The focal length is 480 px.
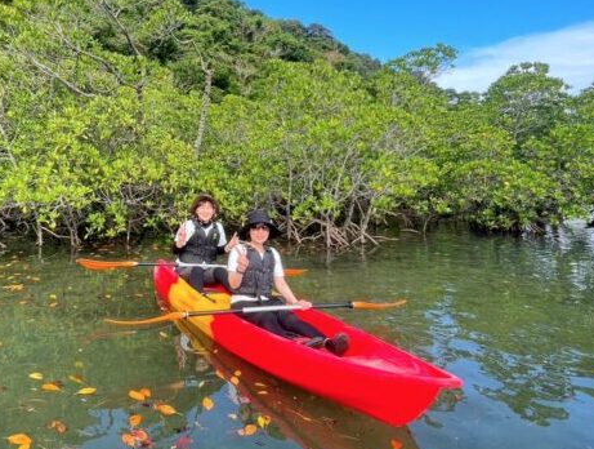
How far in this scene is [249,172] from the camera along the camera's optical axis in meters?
15.0

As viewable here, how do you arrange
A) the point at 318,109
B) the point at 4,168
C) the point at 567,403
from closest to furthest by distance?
the point at 567,403 < the point at 4,168 < the point at 318,109

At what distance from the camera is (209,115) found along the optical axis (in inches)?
665

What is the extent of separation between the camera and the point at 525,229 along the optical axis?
66.7 ft

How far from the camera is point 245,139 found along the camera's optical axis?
16157mm

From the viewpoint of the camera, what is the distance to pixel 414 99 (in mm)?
21560

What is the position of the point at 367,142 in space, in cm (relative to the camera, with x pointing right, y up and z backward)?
(225, 260, -1531)

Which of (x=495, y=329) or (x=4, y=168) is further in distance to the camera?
(x=4, y=168)

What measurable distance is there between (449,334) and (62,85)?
13.2m

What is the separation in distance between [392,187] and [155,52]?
2500 centimetres

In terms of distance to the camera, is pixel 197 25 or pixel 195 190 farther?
pixel 197 25

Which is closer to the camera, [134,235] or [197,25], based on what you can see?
[134,235]

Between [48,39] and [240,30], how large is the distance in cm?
3514

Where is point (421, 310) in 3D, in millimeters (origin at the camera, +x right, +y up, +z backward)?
(2026, -1392, -7752)

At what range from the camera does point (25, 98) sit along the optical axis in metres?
12.5

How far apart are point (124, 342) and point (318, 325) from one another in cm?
245

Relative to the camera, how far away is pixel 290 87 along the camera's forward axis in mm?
16228

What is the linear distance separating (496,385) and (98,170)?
10.8 m

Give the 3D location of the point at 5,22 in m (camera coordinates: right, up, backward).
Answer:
(-8.09, 5.60, -13.32)

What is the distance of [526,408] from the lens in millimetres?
4285

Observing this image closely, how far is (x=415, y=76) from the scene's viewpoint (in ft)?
80.7

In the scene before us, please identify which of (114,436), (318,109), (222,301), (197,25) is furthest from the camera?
(197,25)

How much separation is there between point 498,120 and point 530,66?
3183 mm
